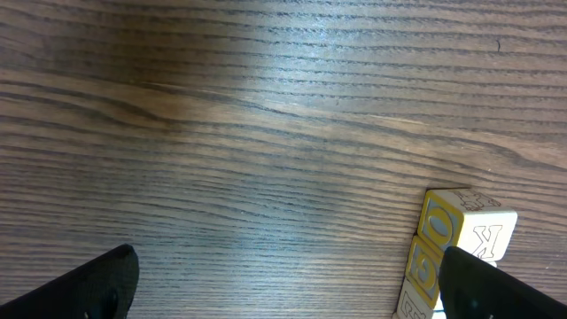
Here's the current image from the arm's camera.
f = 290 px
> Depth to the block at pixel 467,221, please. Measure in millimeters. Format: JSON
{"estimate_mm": 135}
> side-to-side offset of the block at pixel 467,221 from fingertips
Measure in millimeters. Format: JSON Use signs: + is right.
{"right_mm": 87}
